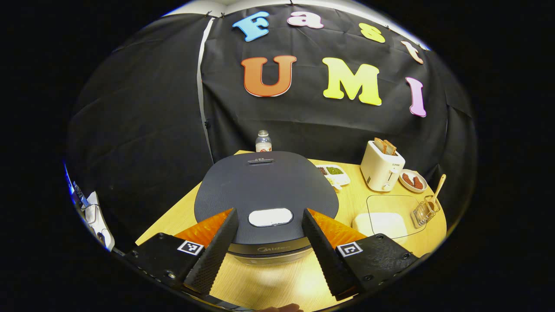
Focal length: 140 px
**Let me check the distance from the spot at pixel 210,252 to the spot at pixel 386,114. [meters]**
Approximately 0.860 meters.

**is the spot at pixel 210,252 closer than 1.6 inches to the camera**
Nope.

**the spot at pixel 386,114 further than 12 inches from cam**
Yep.

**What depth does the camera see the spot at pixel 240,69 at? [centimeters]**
Approximately 59.8 centimeters.

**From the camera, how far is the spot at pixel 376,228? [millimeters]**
Approximately 232 millimeters.

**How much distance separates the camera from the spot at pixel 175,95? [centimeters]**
Approximately 53.3 centimeters.

